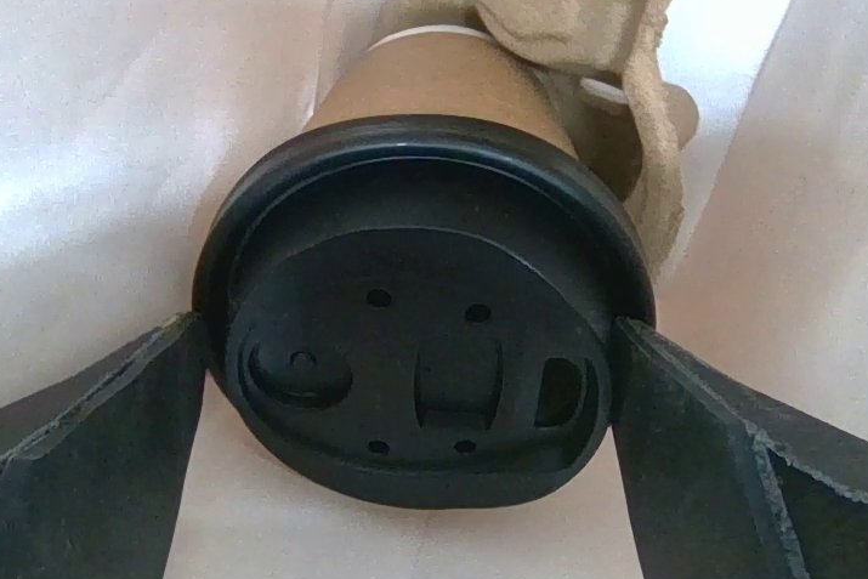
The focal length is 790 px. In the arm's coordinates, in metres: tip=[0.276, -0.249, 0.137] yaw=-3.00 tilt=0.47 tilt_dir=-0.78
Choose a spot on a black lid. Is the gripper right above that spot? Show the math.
Black lid: at (424, 272)
Where the gripper would land: (406, 341)
Error right in the image ≈ 0.006 m
Error up in the image ≈ 0.022 m
Image right, in the arm's axes = (cos(yaw), sin(yaw)) = (cos(-3.00), sin(-3.00)) = (-0.990, -0.141)
Image up, in the arm's axes = (-sin(yaw), cos(yaw)) = (0.141, -0.990)
Move = error right · image right + error up · image up = 0.006 · (-0.990, -0.141) + 0.022 · (0.141, -0.990) = (-0.003, -0.023) m
Goal = tip + move = (0.276, -0.249) + (-0.003, -0.023) = (0.273, -0.272) m
Length of the move = √((-0.003)² + (-0.023)²) = 0.023 m
Lined up (within 0.02 m)? 0.023 ≥ 0.02, so no
